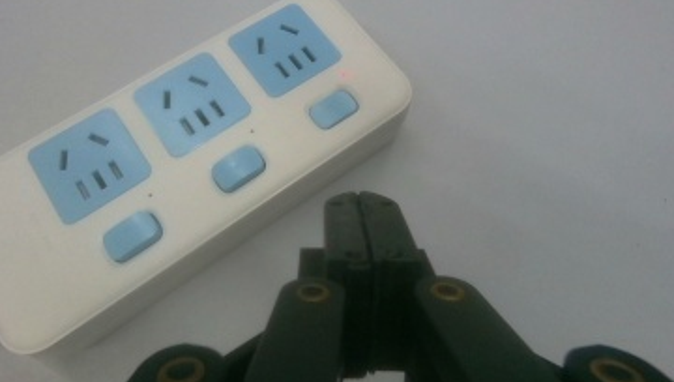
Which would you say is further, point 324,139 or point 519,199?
point 519,199

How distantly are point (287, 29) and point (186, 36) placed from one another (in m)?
0.063

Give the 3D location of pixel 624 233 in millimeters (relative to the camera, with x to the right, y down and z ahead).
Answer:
(123, 18, 178)

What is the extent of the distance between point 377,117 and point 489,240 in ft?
0.234

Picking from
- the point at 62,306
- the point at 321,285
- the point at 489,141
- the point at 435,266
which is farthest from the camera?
the point at 489,141

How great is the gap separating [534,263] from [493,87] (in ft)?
0.276

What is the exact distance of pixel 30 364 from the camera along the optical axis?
14.5cm

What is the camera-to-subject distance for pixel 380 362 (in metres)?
0.082

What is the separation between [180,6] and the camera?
0.201 meters

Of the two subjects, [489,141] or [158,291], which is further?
[489,141]

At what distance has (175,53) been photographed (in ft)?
0.630

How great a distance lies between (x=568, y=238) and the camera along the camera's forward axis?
0.575 ft

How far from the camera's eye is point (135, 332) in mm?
151

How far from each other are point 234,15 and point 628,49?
19.7 centimetres

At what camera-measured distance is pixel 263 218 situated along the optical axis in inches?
6.07

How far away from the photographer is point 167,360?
5.9 cm

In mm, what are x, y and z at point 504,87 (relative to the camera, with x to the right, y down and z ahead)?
(80, -50, 198)

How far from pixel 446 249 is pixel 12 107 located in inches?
7.98

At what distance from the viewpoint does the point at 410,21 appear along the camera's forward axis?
207 millimetres

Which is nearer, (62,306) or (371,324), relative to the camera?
(371,324)

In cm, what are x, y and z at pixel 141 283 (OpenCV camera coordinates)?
(-6.4, 3.0, 13.0)

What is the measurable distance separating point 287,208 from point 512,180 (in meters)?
0.100

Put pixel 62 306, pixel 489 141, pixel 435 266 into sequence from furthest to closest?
pixel 489 141 > pixel 435 266 > pixel 62 306
